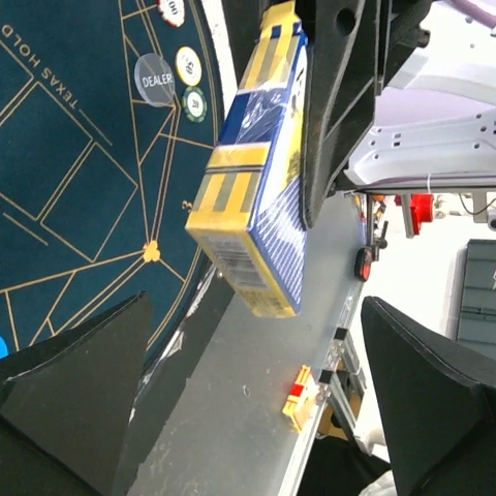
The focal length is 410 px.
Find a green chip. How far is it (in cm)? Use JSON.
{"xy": [194, 105], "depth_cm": 46.2}
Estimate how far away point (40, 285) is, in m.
0.320
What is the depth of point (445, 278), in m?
2.631
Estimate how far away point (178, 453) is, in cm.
47.8
